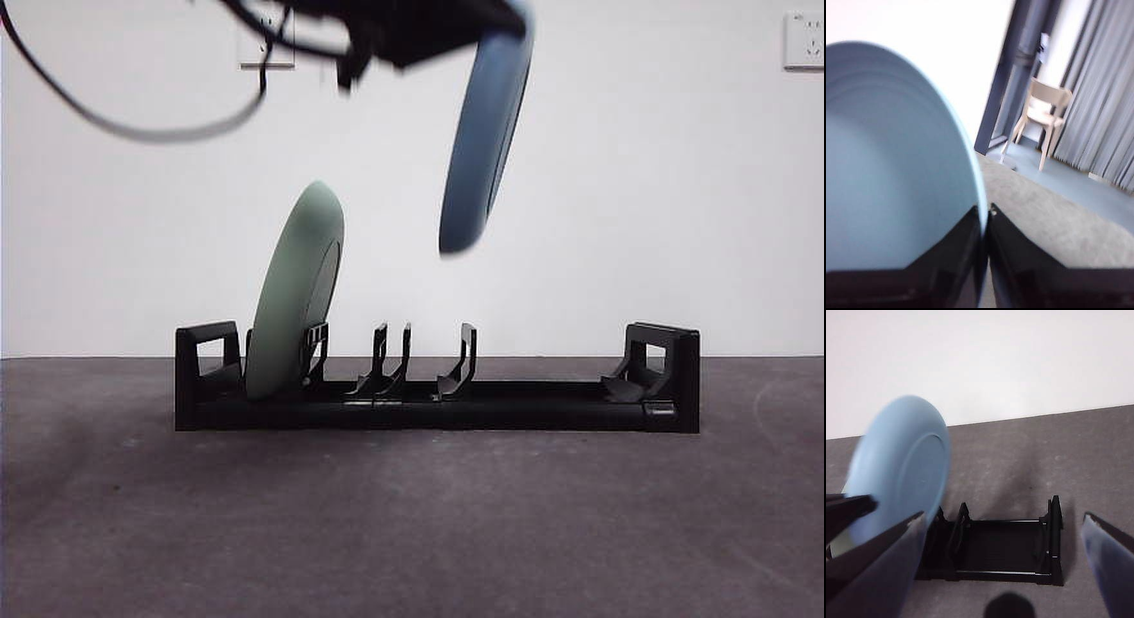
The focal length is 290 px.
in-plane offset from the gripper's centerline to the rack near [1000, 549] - 0.8 centimetres to the left, 25.8 centimetres down
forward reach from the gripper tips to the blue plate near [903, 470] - 17.1 centimetres
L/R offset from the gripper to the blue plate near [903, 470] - 10.8 centimetres to the left
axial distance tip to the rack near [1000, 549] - 31.0 centimetres
